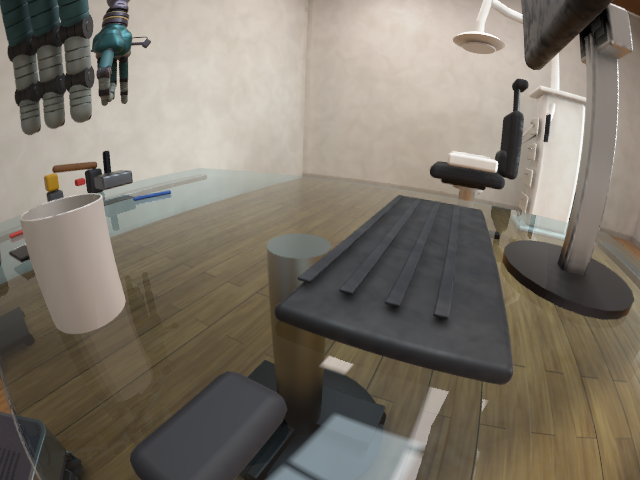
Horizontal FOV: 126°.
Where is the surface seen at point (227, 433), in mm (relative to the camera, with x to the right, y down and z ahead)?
(-54, 114, 139)

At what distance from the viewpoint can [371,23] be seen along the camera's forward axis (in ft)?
13.35

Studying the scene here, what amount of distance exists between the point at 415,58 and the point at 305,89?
84.71 inches

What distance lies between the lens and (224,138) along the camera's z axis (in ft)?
11.85

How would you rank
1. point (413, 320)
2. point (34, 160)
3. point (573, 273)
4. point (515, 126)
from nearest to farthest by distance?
point (413, 320) < point (573, 273) < point (34, 160) < point (515, 126)

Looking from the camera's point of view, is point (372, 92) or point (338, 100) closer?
point (372, 92)

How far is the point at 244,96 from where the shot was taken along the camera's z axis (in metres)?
3.73

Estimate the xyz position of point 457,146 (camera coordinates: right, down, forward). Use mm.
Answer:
(2242, -1524, 4203)

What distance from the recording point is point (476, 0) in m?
3.12

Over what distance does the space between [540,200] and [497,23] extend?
3011 millimetres

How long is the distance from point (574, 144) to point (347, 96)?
376.5 cm

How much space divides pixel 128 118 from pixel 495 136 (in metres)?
5.00

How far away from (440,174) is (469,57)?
9.119 feet

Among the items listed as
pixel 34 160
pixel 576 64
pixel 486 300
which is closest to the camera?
pixel 486 300

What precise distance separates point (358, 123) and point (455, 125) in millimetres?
1697

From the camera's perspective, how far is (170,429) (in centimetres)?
13.3

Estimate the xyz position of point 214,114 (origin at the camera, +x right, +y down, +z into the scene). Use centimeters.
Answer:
(-136.1, -161.9, 333.8)

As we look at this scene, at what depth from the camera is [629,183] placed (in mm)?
2806

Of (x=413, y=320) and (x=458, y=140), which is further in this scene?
(x=458, y=140)

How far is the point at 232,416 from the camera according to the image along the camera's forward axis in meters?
0.15

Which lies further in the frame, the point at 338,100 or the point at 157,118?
the point at 338,100

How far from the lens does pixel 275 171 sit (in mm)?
4846

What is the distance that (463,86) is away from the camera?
3817 mm
